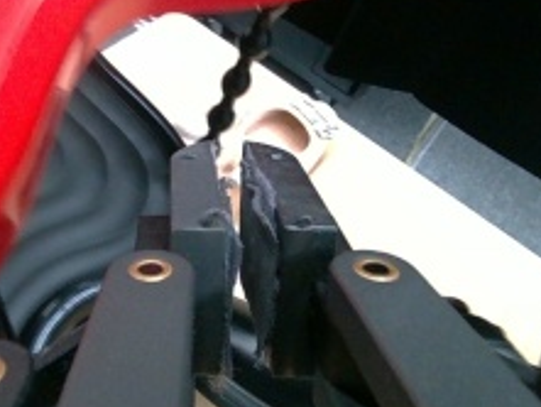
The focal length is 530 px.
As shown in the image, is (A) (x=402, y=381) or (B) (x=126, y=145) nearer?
(A) (x=402, y=381)

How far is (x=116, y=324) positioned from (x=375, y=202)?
0.52m

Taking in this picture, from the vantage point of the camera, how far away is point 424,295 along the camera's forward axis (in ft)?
0.23

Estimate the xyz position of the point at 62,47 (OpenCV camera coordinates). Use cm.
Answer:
(-4.4, -3.3, 10.5)

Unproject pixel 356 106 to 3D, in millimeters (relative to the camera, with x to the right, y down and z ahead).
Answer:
(235, -278, 1570)

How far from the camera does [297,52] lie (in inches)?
59.31

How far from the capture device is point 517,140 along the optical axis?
4.735 feet

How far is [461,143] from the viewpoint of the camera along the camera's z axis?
162.1 cm

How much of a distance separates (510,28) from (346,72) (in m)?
0.41

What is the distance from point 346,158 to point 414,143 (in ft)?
3.38

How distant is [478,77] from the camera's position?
136.5cm

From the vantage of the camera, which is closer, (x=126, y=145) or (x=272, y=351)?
(x=272, y=351)

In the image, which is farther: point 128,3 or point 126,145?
point 126,145

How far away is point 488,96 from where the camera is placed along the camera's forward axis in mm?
1394

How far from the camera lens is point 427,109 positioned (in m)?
1.65

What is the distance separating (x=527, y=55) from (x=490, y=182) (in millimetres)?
401

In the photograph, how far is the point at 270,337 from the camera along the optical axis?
0.09 m

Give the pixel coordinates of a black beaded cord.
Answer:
[238, 79]
